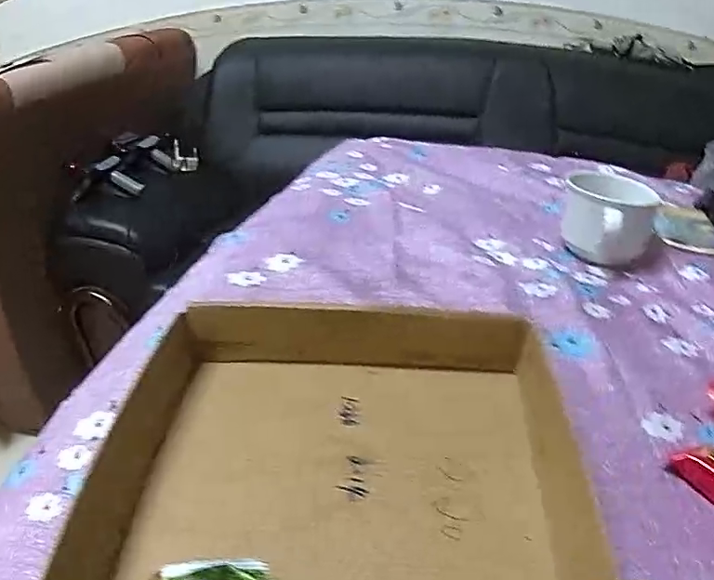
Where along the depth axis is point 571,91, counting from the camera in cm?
140.5
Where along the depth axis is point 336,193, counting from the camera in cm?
58.6
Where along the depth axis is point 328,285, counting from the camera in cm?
41.4
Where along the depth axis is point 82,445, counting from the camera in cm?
27.4
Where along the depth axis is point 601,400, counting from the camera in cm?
30.7
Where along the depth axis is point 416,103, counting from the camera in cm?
150.5
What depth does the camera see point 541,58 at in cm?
144.5
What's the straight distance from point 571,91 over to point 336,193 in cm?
109.9
